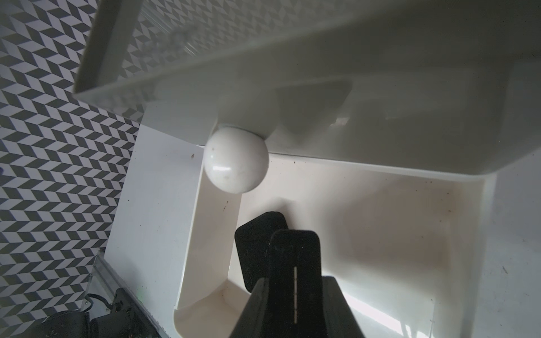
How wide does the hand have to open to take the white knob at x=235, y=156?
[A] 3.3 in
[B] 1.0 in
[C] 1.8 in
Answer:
[B] 1.0 in
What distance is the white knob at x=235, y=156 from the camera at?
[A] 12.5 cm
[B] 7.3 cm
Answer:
[B] 7.3 cm
